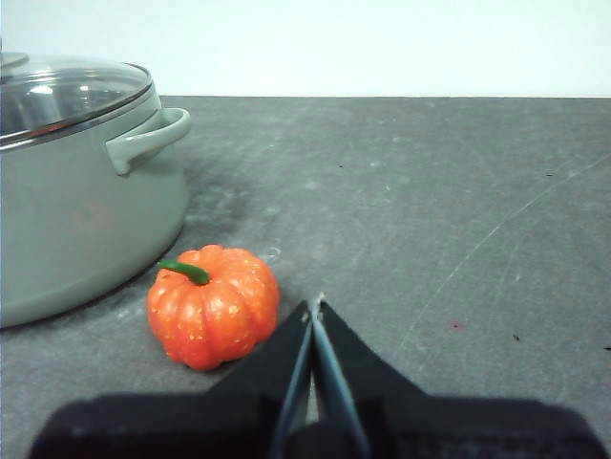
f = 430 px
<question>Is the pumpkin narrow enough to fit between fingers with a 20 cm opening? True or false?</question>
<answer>True.</answer>
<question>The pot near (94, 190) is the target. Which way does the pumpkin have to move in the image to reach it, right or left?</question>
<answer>Left.</answer>
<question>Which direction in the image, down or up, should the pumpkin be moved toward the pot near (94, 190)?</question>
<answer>Up.</answer>
